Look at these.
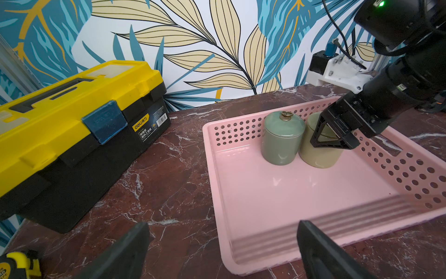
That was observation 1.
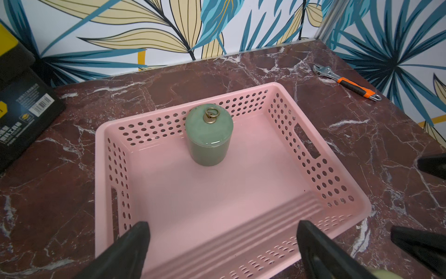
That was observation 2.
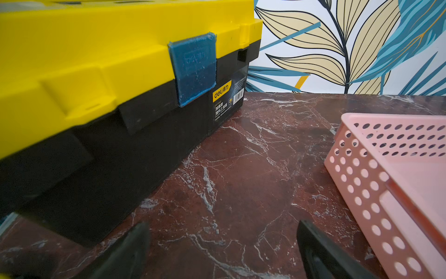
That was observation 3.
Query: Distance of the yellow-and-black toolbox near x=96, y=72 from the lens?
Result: approximately 9.8 centimetres
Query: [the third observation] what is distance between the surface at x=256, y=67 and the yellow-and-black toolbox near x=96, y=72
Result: approximately 38.1 centimetres
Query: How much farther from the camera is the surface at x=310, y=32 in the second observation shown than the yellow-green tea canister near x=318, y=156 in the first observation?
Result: 30.2 centimetres
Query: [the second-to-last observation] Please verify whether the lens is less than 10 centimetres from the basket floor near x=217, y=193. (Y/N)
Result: N
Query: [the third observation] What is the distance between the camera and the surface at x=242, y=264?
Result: approximately 15.7 centimetres
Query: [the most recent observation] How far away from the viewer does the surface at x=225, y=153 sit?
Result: approximately 26.2 centimetres
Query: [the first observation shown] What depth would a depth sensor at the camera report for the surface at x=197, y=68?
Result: approximately 52.1 centimetres
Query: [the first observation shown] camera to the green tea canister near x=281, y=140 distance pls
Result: approximately 30.0 centimetres
